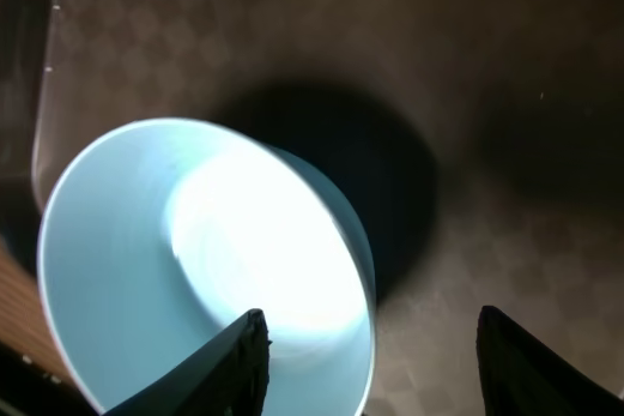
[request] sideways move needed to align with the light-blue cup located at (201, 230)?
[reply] left by 7.1 cm
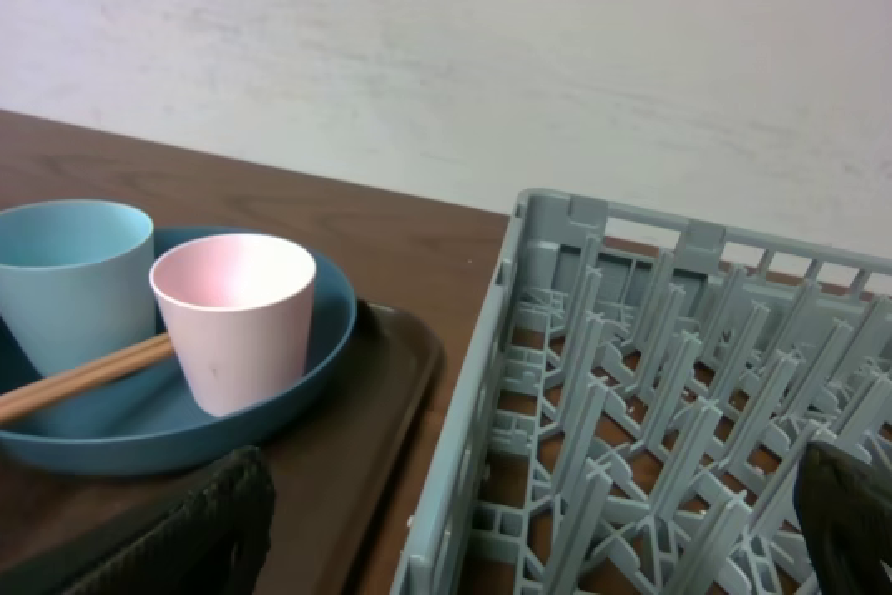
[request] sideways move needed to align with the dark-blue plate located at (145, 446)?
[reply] left by 16.4 cm
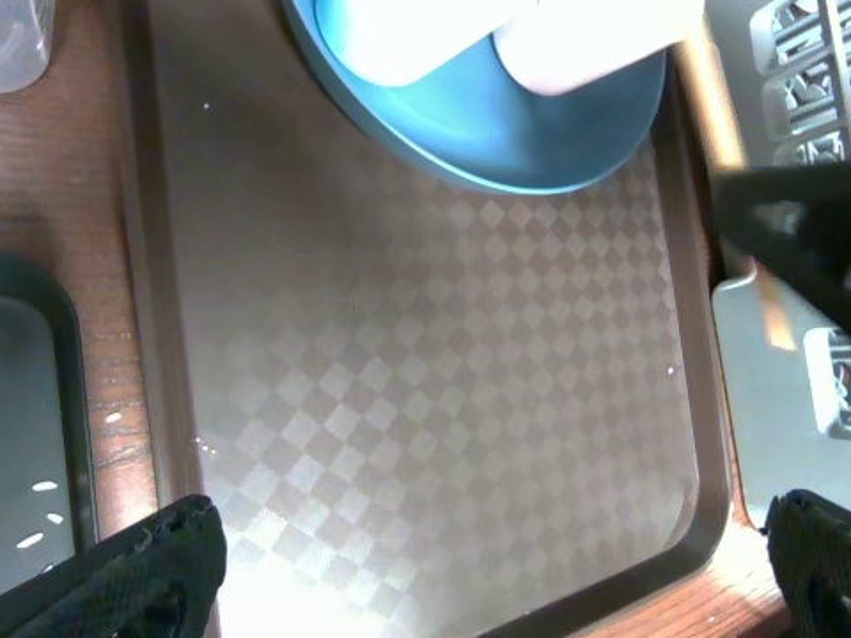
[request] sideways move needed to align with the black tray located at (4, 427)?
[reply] left by 15.9 cm
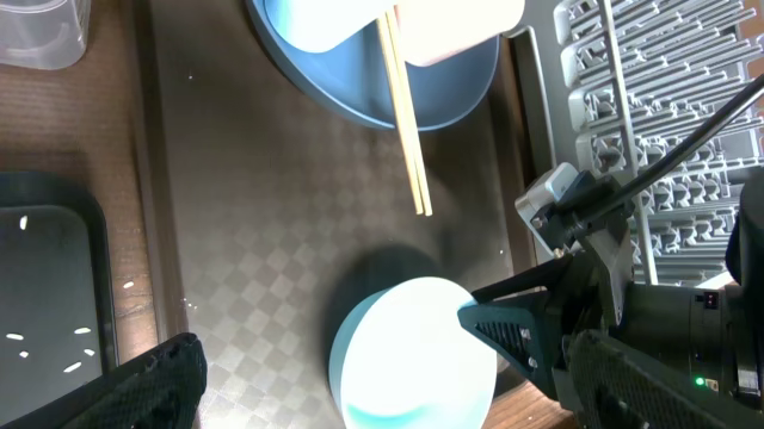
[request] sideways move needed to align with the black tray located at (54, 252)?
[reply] left by 16.3 cm
